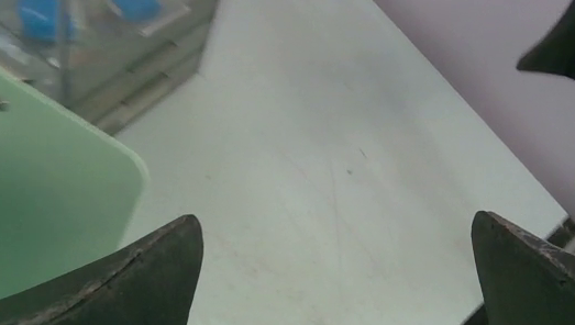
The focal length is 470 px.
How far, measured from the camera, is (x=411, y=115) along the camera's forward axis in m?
0.798

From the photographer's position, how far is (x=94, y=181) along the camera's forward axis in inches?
8.45

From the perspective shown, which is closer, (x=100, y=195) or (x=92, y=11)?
(x=100, y=195)

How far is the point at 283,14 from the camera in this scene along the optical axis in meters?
0.830

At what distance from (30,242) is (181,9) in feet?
1.044

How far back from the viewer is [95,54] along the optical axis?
423 millimetres

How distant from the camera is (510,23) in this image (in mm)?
830

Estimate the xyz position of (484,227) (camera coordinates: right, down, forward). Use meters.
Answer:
(0.057, 0.019, 0.130)

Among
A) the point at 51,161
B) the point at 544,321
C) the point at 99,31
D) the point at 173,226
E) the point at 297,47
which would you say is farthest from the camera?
the point at 297,47

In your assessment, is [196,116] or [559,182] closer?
[196,116]

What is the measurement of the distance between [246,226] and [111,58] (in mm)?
231

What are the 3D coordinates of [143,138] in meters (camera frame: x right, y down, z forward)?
(-0.168, -0.028, 0.581)

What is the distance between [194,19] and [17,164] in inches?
14.32

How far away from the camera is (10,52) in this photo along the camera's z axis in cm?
41.2

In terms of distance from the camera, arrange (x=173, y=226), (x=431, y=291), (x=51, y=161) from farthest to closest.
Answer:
1. (x=431, y=291)
2. (x=51, y=161)
3. (x=173, y=226)

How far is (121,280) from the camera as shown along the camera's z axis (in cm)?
9.9

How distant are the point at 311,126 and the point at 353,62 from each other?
199mm

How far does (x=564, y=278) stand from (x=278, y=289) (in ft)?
1.518

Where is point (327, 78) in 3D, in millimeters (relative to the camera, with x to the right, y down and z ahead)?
(66, -137, 771)

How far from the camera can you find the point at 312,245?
57.5 centimetres

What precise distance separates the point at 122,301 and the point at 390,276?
0.528 m

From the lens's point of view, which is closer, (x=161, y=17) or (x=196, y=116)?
(x=161, y=17)

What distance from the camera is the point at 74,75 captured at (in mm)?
416
